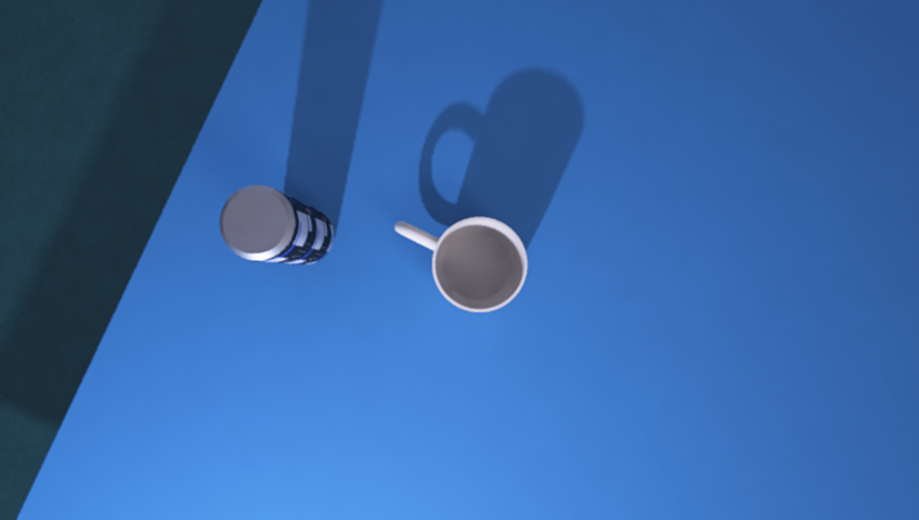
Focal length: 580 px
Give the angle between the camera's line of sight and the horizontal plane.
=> 88°
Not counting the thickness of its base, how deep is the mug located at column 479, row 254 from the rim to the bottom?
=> 0.066 m
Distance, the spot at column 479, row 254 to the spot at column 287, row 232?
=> 0.190 m
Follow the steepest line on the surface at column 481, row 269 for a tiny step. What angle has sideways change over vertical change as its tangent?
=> 90°
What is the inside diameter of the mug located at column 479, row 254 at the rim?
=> 0.072 m
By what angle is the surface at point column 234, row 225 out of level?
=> 0°
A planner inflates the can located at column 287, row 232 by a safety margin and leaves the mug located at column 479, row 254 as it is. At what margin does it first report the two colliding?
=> 0.060 m
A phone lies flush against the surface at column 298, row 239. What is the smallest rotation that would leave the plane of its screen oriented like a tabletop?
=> 90°
